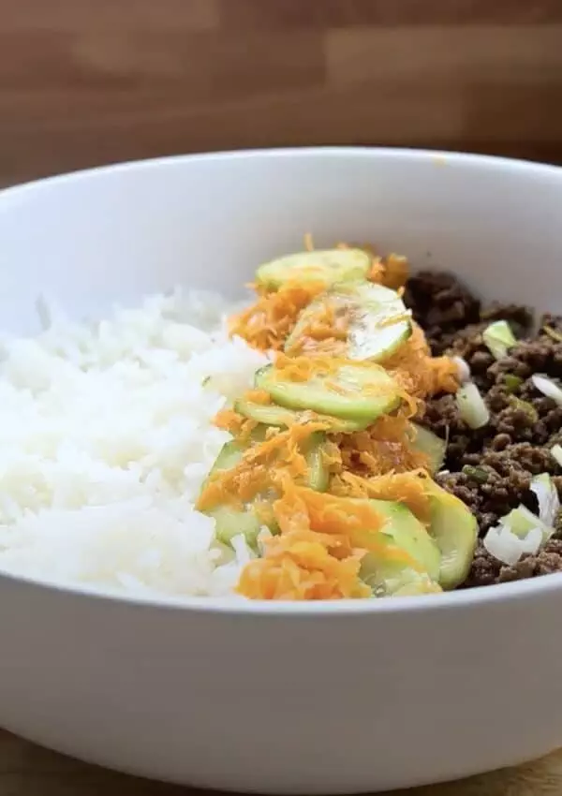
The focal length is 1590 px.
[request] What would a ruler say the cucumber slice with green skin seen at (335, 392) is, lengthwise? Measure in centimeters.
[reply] ~4 cm
